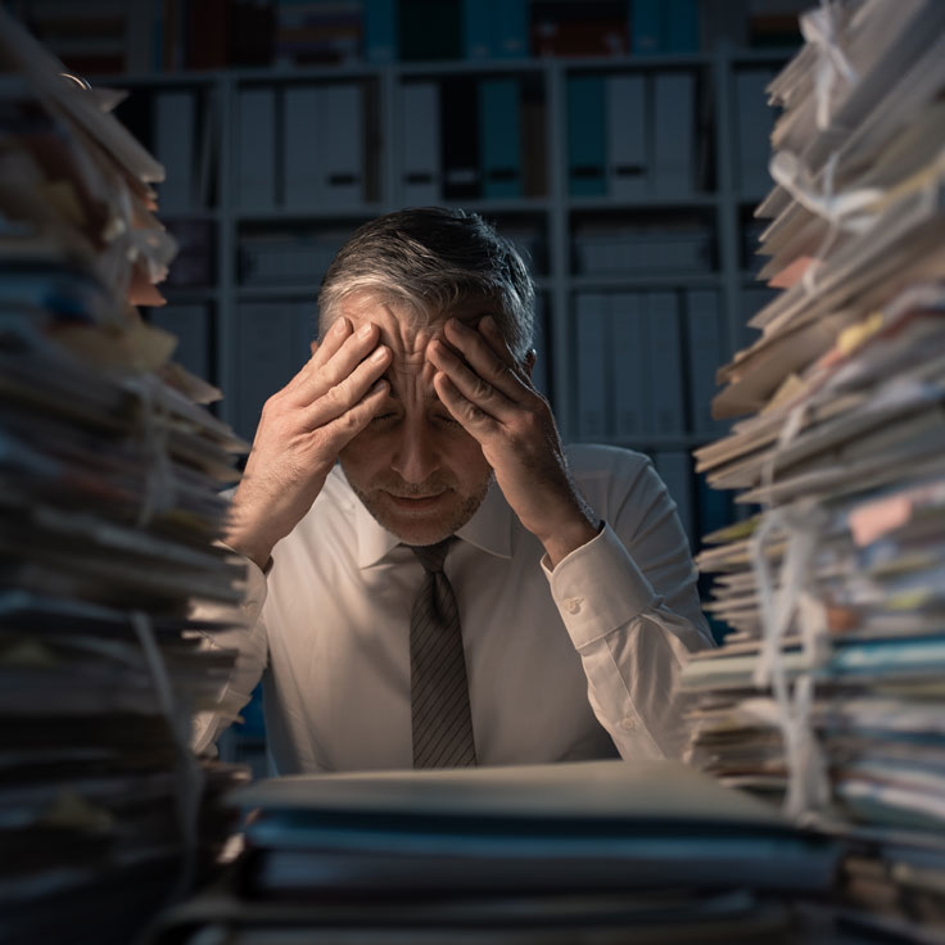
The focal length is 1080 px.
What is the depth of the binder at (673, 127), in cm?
315.0
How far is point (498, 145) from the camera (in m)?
3.176
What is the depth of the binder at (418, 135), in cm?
318.8
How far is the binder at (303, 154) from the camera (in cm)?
322.5
